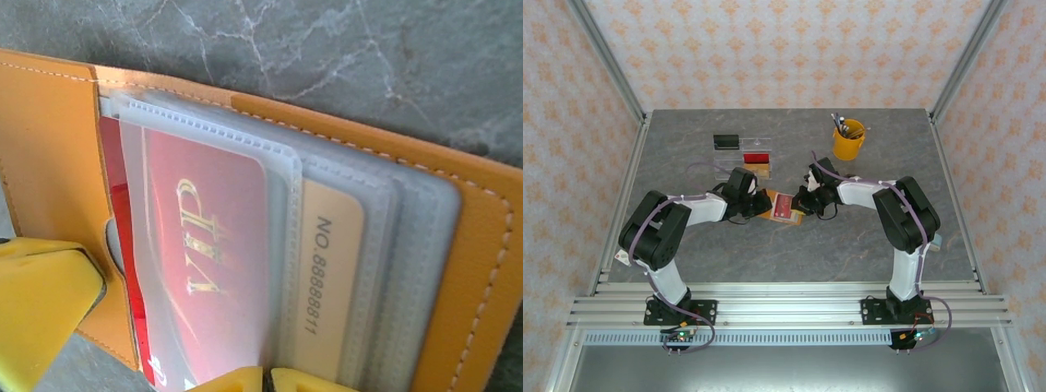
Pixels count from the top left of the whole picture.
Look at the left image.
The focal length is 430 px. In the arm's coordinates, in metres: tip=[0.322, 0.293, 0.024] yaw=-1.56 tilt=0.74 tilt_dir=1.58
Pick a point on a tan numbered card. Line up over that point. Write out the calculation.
Tan numbered card: at (330, 283)
Where the gripper would land: (306, 359)
Error right in the picture ≈ 0.012 m
Error up in the picture ≈ 0.032 m
Picture right, in the arm's axes = (cos(yaw), sin(yaw)) = (cos(-1.56), sin(-1.56)) = (0.011, -1.000)
Picture up, in the arm's axes = (-sin(yaw), cos(yaw)) = (1.000, 0.011)
Move = error right × picture right + error up × picture up = 0.012 × (0.011, -1.000) + 0.032 × (1.000, 0.011) = (0.032, -0.012) m
Target = tip + move = (0.322, 0.293) + (0.032, -0.012) = (0.354, 0.281) m
Length of the move = √(0.032² + (-0.012)²) = 0.034 m
Lined up before the move (within 0.02 m)? 0.034 ≥ 0.02, so no
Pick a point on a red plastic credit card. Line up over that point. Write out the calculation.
Red plastic credit card: at (210, 262)
Where the gripper would land: (306, 359)
Error right in the picture ≈ -0.018 m
Error up in the picture ≈ 0.025 m
Picture right, in the arm's axes = (cos(yaw), sin(yaw)) = (cos(-1.56), sin(-1.56)) = (0.011, -1.000)
Picture up, in the arm's axes = (-sin(yaw), cos(yaw)) = (1.000, 0.011)
Move = error right × picture right + error up × picture up = -0.018 × (0.011, -1.000) + 0.025 × (1.000, 0.011) = (0.025, 0.018) m
Target = tip + move = (0.322, 0.293) + (0.025, 0.018) = (0.347, 0.311) m
Length of the move = √(0.025² + 0.018²) = 0.031 m
Lined up before the move (within 0.02 m)? 0.031 ≥ 0.02, so no
